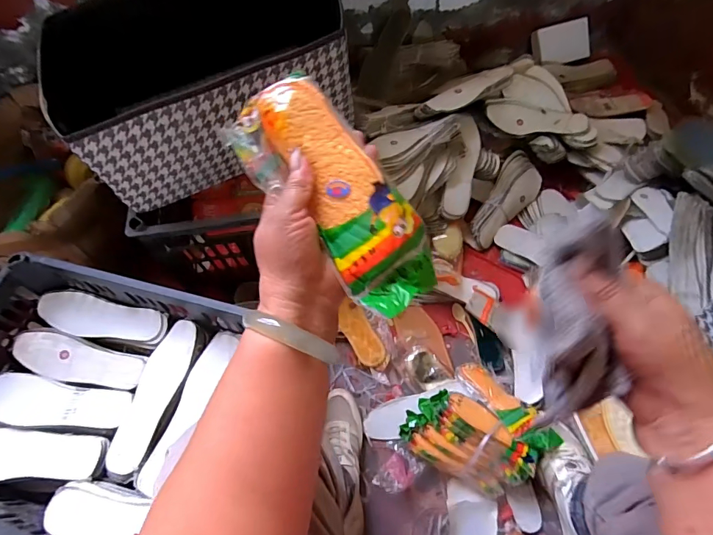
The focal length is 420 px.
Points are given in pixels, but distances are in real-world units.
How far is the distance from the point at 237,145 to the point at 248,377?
0.555ft

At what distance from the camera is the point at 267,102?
307 mm

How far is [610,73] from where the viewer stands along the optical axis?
1167mm

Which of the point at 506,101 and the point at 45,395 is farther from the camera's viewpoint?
the point at 506,101

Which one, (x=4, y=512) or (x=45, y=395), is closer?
(x=4, y=512)

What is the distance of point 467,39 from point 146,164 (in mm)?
948

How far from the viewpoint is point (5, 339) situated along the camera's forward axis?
68.2cm

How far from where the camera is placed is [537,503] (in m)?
0.70

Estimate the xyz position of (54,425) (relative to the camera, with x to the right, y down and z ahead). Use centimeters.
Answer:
(-44.8, 23.5, 62.0)

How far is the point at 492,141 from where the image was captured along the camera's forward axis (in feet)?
3.25

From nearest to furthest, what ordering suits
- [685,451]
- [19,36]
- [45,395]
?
1. [685,451]
2. [45,395]
3. [19,36]

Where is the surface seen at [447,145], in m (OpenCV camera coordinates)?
(0.198, -0.267, 0.910)

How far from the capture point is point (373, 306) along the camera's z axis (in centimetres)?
29.6

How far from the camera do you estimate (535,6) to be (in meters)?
1.15

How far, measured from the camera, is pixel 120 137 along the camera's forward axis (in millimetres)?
567

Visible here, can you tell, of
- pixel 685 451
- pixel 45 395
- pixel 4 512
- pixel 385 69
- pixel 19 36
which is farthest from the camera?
pixel 385 69

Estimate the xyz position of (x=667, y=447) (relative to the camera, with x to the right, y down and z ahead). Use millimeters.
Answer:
(189, 110, 255)

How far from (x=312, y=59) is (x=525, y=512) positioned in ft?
2.62

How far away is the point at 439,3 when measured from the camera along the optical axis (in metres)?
1.04

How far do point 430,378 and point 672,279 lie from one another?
0.45 metres

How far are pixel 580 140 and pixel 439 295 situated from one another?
1.558 ft

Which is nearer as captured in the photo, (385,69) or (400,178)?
(400,178)

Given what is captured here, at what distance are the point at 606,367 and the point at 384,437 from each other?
1.733 feet
